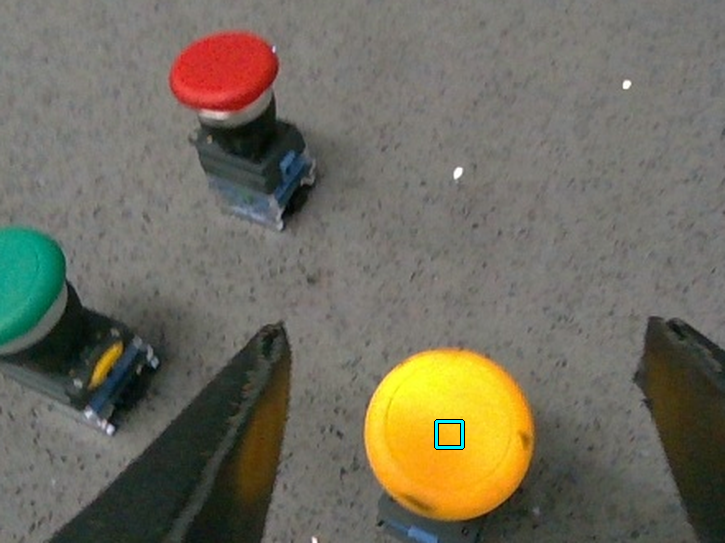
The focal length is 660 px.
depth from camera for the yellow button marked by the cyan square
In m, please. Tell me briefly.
Roughly 0.146 m from the viewpoint.
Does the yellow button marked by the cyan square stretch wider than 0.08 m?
no
